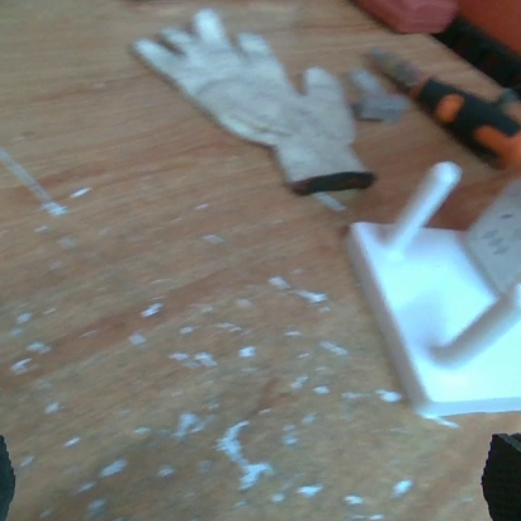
What's the straight-line gap from fingertip to the orange-handled screwdriver @ (478, 121) in mm? Answer in JSON.
Answer:
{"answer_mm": 428}
Is the work glove @ (238, 83) less than 200 millimetres away from the gripper tips or not? Answer in JSON.
Answer:
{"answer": false}
